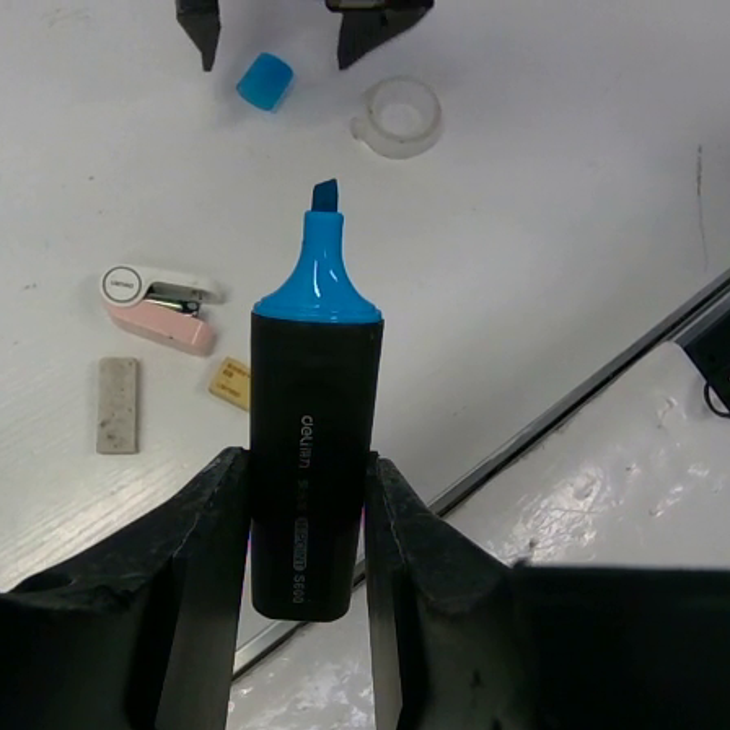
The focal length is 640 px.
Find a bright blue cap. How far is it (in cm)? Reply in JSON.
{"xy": [264, 82], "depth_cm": 41.2}
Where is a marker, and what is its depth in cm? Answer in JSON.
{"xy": [316, 329], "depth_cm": 12.7}
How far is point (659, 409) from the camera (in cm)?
41.9
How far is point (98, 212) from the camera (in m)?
0.385
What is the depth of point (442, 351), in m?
0.406
